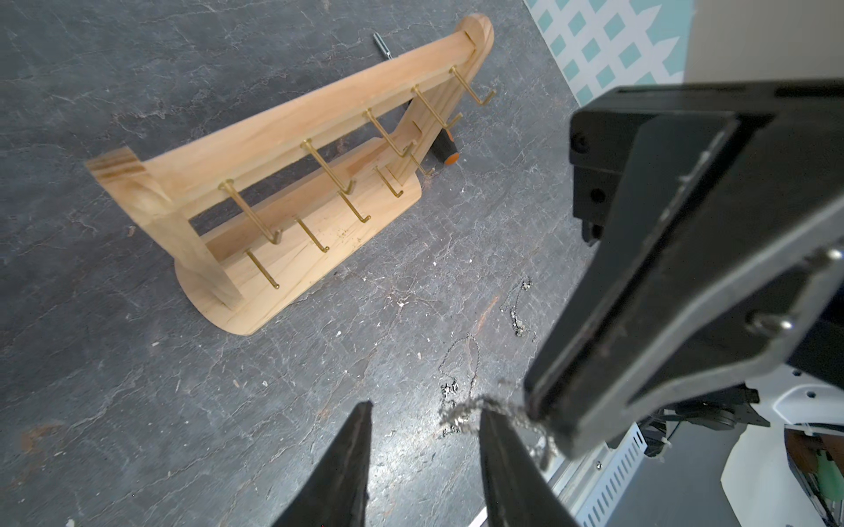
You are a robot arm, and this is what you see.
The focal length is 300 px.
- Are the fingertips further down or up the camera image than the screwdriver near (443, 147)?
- In the camera image, the fingertips appear further down.
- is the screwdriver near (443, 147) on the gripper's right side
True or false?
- true
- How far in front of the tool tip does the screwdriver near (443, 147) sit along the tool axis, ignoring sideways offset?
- Something like 337 millimeters.
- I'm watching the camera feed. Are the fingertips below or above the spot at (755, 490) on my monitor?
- In the image, the fingertips are above the spot at (755, 490).
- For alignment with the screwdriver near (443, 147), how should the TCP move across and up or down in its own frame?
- Go 24 millimeters to the right and 33 millimeters up.
